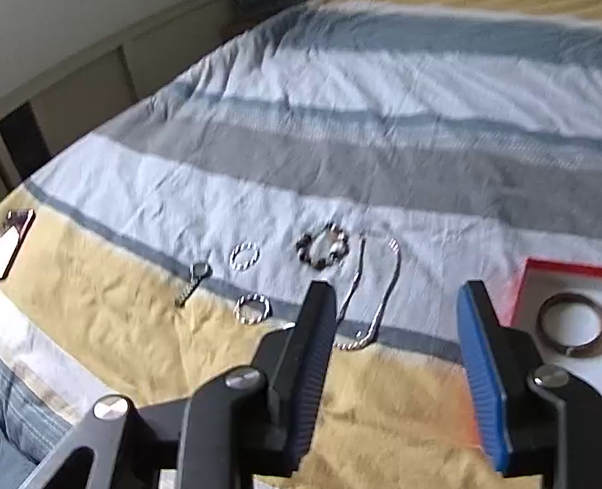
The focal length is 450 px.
please estimate depth for the spot at 269,38
No need to be exact.
Depth: 49in.
Please report the distance between the lens and the spot at 419,481. No need to be exact.
It's 13in away.
Between the spot at 379,454 and the spot at 100,110, which is at greater depth?
Looks like the spot at 100,110.
Looking at this photo, what's the depth of the spot at 61,212? No need to be exact.
Its depth is about 28in.
Looking at this photo, is the spot at 64,97 or the spot at 489,1 farther from where the picture was taken?
Looks like the spot at 64,97.
